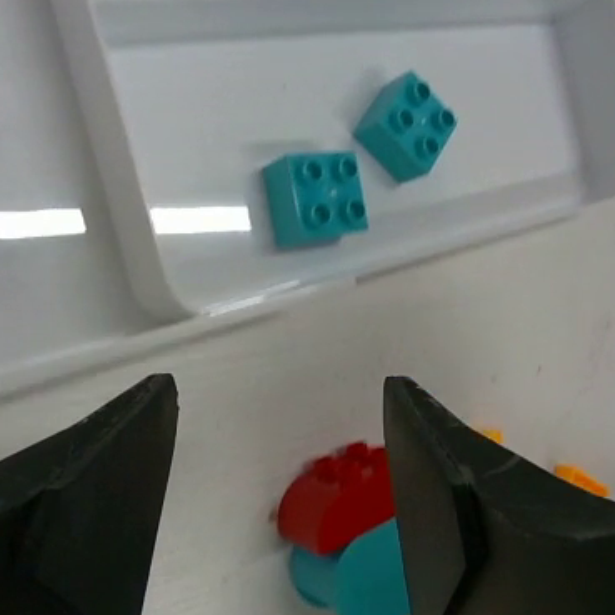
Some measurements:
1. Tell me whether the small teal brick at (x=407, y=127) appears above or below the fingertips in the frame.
above
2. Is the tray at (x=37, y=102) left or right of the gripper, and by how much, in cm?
left by 8.5cm
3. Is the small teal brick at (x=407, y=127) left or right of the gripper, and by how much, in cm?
right by 4.4cm
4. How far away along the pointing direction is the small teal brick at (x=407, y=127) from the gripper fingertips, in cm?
14.4cm
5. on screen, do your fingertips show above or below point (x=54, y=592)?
above
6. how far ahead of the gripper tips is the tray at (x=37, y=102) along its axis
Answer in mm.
109mm
